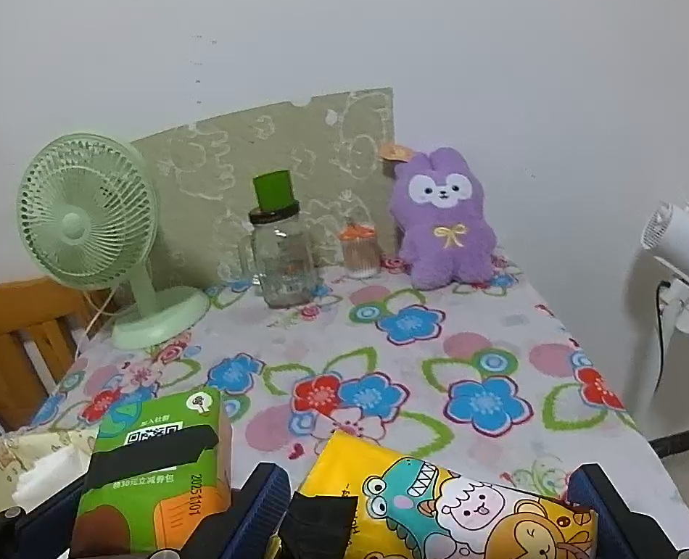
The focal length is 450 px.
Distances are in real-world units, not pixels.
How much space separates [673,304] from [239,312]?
709mm

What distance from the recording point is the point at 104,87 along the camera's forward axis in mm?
640

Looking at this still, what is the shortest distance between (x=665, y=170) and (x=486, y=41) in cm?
41.7

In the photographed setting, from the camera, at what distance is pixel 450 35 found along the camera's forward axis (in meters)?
0.61

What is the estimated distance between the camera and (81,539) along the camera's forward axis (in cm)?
10.3

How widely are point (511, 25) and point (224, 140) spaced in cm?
48.8

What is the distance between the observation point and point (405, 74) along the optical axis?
0.64m

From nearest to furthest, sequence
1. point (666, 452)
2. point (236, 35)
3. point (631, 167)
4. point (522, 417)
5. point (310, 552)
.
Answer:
1. point (310, 552)
2. point (522, 417)
3. point (236, 35)
4. point (631, 167)
5. point (666, 452)

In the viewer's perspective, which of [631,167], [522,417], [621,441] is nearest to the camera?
[621,441]

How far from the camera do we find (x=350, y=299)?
0.63 m

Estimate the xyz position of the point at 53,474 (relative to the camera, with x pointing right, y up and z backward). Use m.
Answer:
(-0.222, -0.126, -0.254)

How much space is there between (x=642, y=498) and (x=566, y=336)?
9.21 inches

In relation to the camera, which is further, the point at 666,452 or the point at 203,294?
the point at 666,452

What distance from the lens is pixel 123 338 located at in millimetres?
629

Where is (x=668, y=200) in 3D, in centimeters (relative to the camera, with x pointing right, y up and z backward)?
(61.1, 18.2, -69.3)

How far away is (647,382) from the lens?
33.85 inches

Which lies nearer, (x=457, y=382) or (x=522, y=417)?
(x=522, y=417)

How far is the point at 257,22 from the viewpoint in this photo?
2.007 ft

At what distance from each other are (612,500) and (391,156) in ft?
2.11

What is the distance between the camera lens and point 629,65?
1.974ft

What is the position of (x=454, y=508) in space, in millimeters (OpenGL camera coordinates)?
(23, -51, -87)

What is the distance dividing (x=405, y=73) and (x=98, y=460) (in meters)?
0.66

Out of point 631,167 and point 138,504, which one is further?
point 631,167
